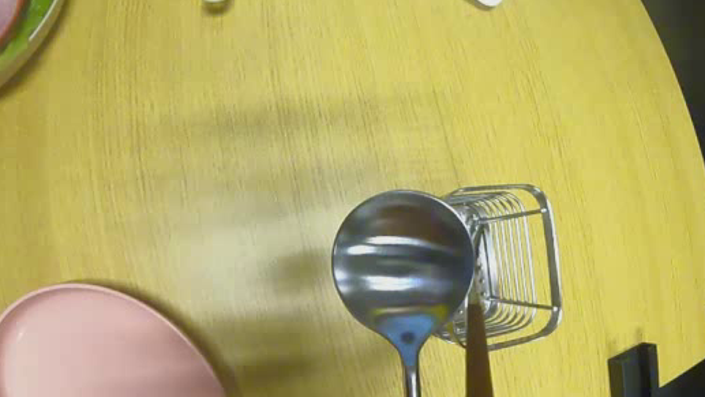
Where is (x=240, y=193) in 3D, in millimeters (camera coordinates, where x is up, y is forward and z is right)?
(5, 311, -81)

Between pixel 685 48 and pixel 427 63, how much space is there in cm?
53.6

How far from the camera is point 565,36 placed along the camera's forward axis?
0.397 meters

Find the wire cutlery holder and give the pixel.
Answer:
[516, 265]

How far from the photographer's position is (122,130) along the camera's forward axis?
1.004ft

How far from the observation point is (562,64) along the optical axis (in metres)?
0.388

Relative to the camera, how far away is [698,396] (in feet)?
2.449

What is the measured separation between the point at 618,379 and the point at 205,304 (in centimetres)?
36.3

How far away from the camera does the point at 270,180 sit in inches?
12.45

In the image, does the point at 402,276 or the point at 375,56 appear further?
the point at 375,56

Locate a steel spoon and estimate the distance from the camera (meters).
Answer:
(404, 262), 0.133 meters

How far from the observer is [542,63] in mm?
383

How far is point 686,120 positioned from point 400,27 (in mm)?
375

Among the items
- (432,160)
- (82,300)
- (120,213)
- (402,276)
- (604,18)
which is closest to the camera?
(402,276)

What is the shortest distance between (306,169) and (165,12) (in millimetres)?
211

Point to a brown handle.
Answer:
(479,371)

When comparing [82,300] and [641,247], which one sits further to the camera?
[641,247]

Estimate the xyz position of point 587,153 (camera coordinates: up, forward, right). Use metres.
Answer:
(0.053, 0.370, 0.218)

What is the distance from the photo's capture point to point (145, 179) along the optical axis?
30.2 centimetres

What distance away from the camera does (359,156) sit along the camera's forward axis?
0.331m
